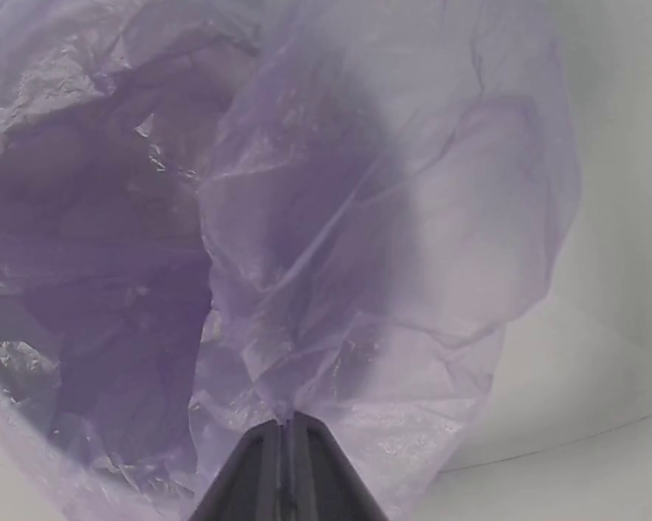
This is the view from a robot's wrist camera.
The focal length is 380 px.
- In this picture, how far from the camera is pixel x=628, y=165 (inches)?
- 12.8 in
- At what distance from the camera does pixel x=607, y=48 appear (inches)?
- 12.0 in
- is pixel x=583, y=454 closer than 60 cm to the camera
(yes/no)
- yes
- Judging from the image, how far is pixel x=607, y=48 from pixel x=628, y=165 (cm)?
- 12.0 cm
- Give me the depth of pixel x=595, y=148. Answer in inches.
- 12.9 in
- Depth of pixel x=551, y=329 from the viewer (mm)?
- 366 mm
